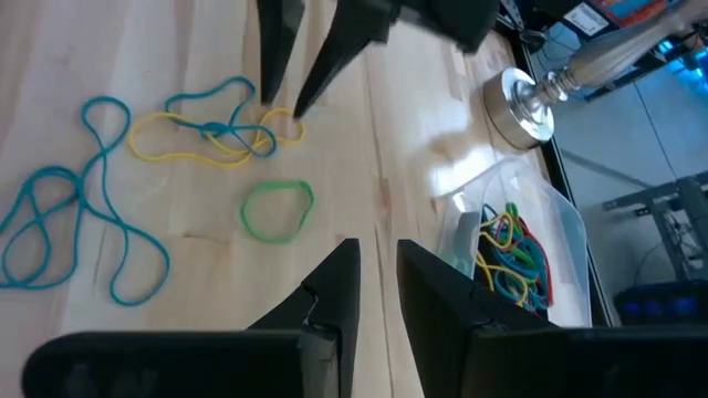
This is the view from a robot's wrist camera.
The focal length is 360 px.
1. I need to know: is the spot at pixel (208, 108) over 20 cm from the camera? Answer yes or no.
Yes
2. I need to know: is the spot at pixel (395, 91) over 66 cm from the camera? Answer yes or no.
No
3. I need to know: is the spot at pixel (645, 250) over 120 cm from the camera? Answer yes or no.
Yes
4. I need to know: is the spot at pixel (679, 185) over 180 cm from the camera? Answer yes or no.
Yes
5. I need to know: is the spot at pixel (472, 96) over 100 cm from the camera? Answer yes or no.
No
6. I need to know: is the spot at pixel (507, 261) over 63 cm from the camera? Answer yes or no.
No
